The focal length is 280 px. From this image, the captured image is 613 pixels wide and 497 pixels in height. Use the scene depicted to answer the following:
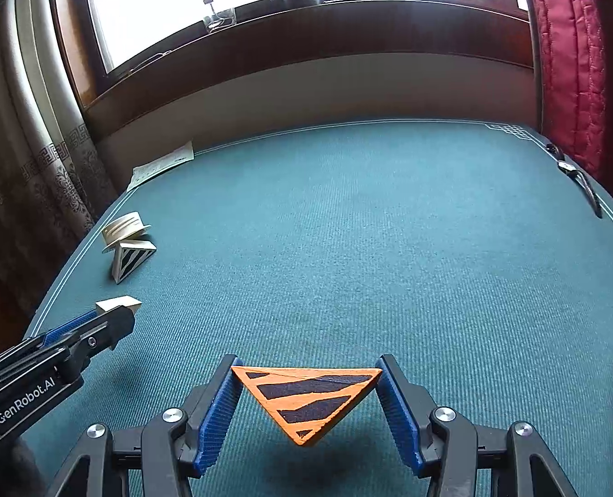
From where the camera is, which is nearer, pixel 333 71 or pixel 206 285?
pixel 206 285

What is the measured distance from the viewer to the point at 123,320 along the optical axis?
0.459 ft

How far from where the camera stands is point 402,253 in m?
0.196

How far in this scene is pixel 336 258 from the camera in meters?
0.206

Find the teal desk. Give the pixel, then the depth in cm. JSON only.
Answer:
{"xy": [401, 220], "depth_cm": 22.4}

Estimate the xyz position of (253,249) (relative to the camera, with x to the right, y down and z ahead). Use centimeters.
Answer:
(-4.5, 0.0, 23.4)

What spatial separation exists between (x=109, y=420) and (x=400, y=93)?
608 mm

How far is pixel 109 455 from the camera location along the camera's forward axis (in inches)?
1.85

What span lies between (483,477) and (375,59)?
575 millimetres

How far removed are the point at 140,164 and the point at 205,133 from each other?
0.213 m

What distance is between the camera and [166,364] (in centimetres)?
16.3

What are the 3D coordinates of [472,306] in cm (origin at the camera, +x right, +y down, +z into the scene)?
(10.4, 3.3, 15.1)

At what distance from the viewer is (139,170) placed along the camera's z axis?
51.6 cm

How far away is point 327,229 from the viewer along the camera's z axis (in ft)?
0.769

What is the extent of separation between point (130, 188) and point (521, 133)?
716 millimetres

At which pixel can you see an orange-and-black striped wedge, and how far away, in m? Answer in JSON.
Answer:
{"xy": [306, 398], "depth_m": 0.085}

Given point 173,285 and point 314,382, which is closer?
point 314,382

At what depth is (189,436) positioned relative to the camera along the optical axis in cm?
6.3

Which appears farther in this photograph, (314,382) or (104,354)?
(104,354)
